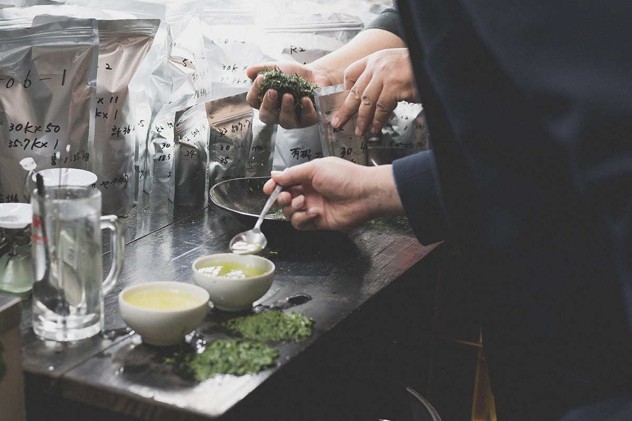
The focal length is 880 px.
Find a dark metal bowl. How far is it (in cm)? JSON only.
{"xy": [244, 199], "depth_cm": 146.4}
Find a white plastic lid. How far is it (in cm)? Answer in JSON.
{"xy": [67, 177], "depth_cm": 118.6}
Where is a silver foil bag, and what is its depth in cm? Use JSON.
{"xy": [116, 108], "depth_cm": 135.9}
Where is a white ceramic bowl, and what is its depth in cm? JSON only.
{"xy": [164, 317], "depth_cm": 95.1}
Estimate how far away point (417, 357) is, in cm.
163.5
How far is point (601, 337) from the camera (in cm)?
87.8
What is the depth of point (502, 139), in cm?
87.1
